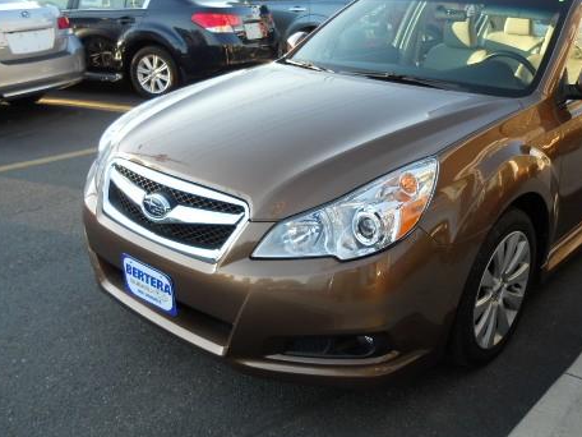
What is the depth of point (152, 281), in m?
2.201
